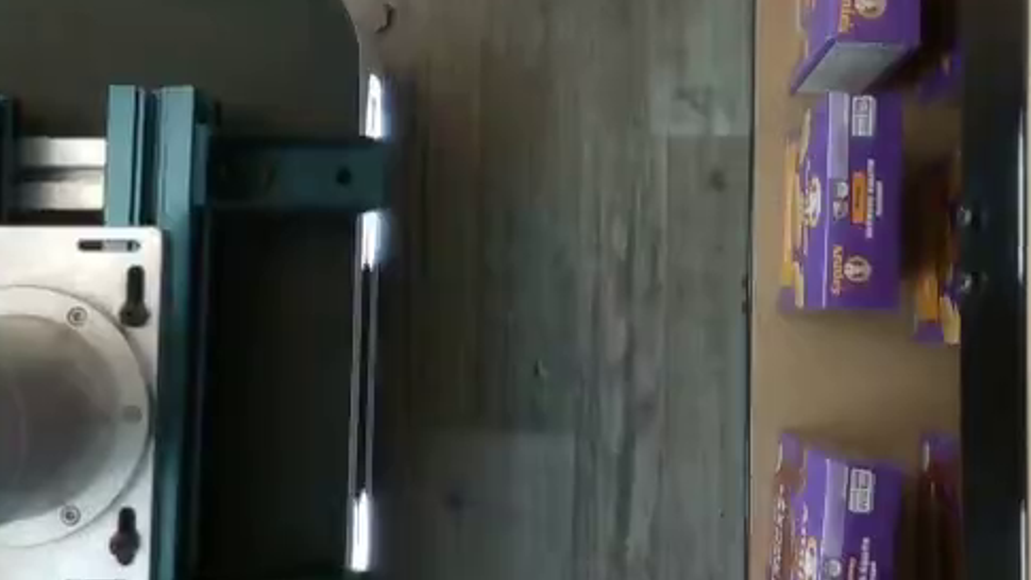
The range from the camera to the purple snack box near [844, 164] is 79.6 cm.
